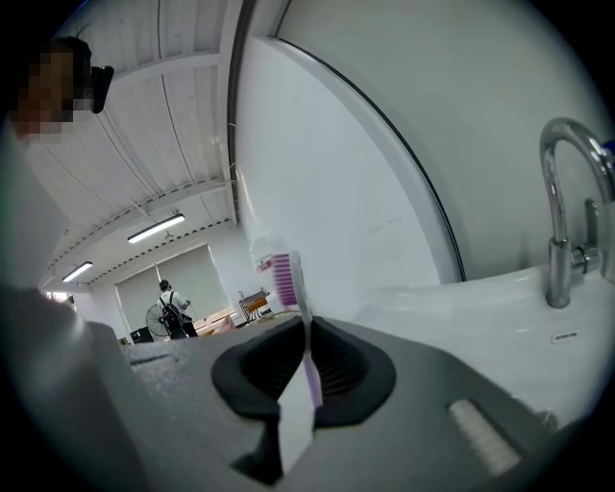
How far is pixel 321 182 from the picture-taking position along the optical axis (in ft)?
1.744

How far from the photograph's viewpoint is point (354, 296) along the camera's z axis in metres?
0.614

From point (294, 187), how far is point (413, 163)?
0.538m

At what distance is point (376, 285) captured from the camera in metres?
0.478

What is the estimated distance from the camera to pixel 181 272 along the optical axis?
3183 millimetres

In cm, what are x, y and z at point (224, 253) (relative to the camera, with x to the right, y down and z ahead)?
(-231.2, 22.9, 363.0)

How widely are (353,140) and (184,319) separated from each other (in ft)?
9.864

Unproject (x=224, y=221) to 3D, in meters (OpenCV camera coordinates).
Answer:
(-2.420, -0.665, 3.777)

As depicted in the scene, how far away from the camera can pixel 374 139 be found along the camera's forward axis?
309mm

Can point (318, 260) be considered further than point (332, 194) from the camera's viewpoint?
Yes

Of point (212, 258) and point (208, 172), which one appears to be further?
point (212, 258)

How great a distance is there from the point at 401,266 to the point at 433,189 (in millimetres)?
248

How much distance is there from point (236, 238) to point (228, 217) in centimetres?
65.2

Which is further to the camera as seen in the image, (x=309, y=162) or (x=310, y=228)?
(x=310, y=228)

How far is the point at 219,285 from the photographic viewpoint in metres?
3.526

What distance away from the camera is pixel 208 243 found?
137.84 inches

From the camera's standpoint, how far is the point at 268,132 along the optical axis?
73.4 cm

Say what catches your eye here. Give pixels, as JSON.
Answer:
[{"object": "toothbrush", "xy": [285, 281]}]
